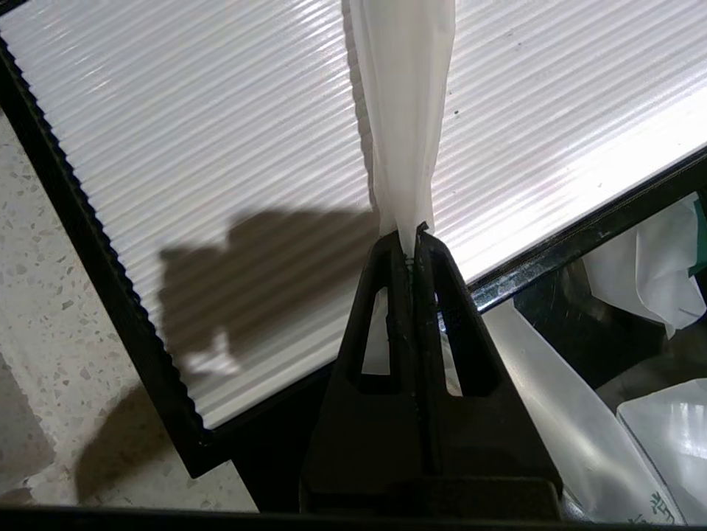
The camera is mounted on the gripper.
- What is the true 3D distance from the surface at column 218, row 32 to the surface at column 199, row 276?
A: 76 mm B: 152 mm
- A
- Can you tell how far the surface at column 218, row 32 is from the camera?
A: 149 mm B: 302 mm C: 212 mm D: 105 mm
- A
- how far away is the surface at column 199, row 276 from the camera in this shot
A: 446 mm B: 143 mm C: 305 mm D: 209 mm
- B
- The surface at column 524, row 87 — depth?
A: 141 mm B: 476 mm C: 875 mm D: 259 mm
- A
